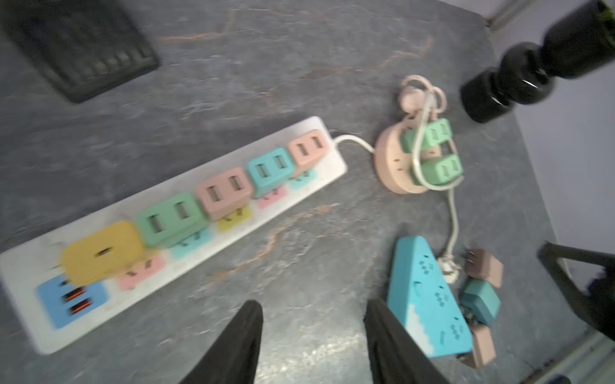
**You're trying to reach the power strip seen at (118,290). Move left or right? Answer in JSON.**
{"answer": "left"}

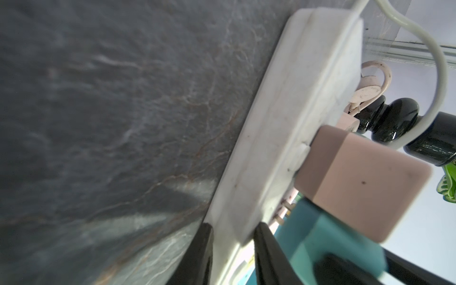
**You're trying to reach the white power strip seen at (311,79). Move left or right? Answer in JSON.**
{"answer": "right"}

